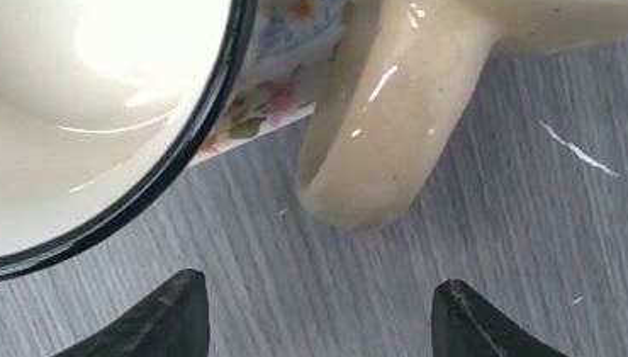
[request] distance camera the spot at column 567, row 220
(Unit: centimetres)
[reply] 19.8 centimetres.
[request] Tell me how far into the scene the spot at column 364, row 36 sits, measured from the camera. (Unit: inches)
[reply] 4.6 inches.
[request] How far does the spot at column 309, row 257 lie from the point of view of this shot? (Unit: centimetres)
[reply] 19.9 centimetres.
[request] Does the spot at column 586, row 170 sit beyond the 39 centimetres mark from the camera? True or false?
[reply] False.
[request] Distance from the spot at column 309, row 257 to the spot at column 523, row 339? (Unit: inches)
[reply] 3.9 inches.
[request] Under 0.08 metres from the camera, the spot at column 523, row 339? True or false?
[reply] False.
